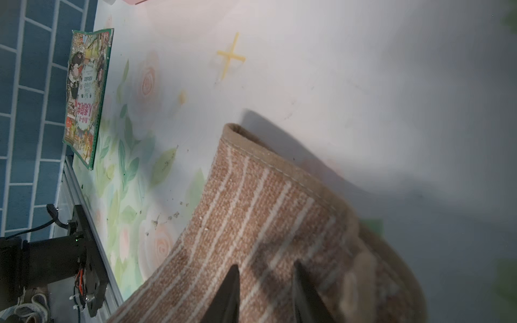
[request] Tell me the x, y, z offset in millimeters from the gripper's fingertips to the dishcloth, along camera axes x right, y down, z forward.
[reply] (-5, -23, 8)
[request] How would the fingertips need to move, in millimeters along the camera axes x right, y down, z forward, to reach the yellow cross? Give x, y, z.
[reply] (-22, -126, 39)
